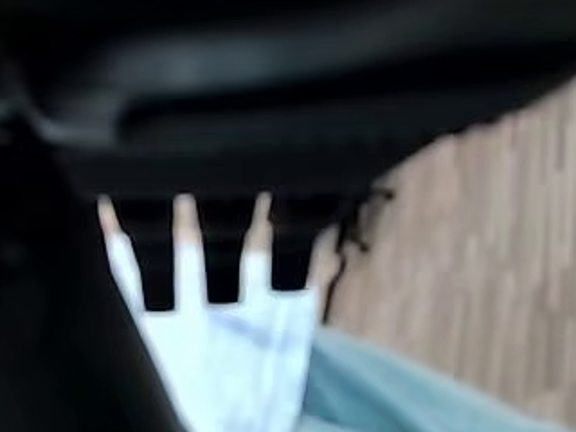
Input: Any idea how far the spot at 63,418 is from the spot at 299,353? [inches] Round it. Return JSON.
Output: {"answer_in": 16}
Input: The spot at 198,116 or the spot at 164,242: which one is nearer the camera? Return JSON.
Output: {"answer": "spot at 198,116"}
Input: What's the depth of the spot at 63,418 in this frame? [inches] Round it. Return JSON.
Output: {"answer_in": 3}
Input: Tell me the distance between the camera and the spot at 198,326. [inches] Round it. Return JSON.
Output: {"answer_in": 19}
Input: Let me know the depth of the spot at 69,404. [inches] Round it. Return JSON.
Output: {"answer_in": 3}
